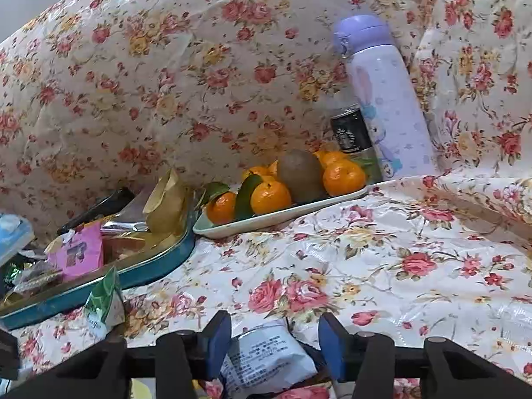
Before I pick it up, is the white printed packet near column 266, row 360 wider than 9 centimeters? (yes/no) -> No.
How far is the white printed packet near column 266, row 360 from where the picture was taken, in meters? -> About 0.14 meters.
